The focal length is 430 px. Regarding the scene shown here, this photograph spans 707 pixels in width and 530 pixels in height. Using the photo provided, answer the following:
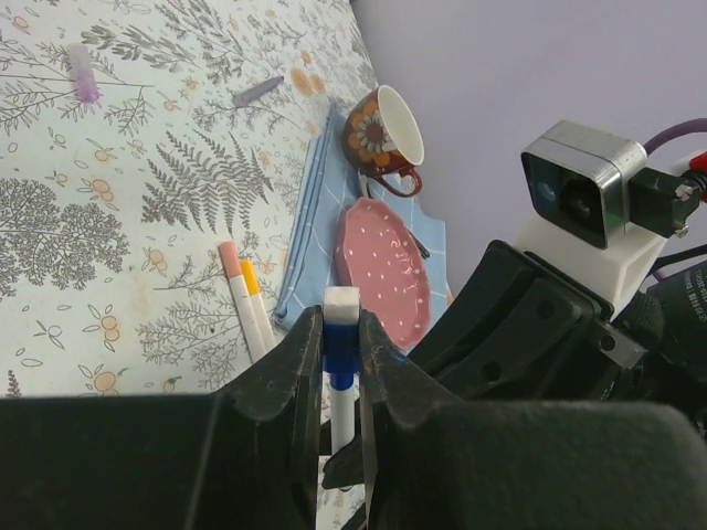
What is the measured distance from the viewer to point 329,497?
38.4cm

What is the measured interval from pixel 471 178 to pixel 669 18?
0.333 meters

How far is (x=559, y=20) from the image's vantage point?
650 millimetres

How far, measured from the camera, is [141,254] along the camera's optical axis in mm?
307

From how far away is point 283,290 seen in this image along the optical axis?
406 millimetres

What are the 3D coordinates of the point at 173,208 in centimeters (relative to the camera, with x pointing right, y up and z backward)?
(-13.4, 4.8, -34.0)

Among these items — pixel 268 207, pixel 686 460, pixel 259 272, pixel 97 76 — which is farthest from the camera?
pixel 268 207

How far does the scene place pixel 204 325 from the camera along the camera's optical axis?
33.2 cm

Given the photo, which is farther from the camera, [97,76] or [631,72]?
[631,72]

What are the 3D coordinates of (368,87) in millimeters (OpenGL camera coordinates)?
(39, 302, -719)

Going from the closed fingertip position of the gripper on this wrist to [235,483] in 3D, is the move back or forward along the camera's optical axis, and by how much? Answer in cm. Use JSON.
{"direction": "back", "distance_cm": 10.4}

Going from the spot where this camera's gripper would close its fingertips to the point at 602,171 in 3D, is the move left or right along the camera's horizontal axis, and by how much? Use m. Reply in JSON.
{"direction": "right", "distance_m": 0.094}

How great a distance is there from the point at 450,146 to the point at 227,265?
1.744 feet

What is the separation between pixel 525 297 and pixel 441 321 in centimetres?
3.9

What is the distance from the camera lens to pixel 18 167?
25.9 cm

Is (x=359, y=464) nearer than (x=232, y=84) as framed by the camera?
Yes

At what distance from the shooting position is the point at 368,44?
2.675 feet

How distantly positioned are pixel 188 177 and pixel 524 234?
0.273 metres

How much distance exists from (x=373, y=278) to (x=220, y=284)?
22.3cm

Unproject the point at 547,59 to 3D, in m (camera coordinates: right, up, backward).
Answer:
(0.314, 0.326, -0.665)

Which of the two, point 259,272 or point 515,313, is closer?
point 515,313

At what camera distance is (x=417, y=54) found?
770 millimetres

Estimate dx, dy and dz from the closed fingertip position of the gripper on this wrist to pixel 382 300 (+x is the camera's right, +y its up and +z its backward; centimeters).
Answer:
(4.8, -2.1, -38.1)

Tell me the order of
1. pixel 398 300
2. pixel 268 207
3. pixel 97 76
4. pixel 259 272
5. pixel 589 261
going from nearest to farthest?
pixel 589 261
pixel 97 76
pixel 259 272
pixel 268 207
pixel 398 300

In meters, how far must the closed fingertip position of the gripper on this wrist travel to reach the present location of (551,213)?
0.109

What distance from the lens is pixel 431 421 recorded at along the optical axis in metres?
0.038

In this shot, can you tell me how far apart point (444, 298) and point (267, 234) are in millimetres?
352
